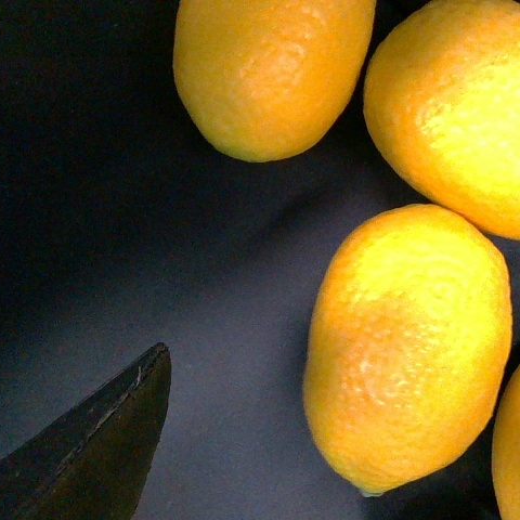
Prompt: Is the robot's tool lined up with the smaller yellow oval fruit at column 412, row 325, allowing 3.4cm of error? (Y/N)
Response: Y

